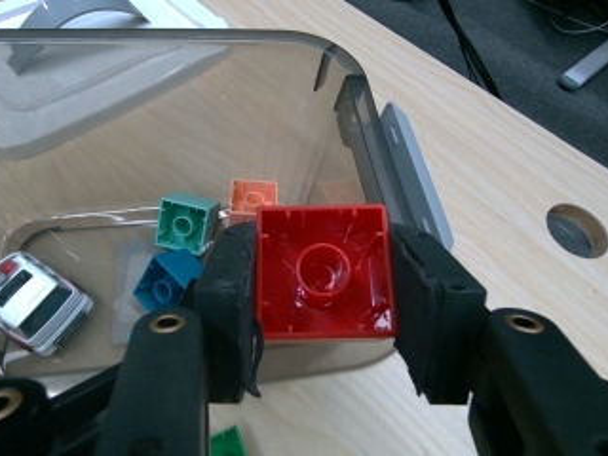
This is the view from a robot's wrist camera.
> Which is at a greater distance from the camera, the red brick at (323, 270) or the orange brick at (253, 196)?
I'd go with the orange brick.
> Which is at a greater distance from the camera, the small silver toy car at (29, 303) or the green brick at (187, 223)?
I'd go with the green brick.
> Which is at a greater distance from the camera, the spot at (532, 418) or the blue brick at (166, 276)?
I'd go with the blue brick at (166, 276).
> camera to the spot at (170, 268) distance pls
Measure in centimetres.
It's about 24.0 cm away.
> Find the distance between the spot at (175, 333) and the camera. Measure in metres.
I'd say 0.067 m.
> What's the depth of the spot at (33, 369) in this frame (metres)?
I'd say 0.227 m.
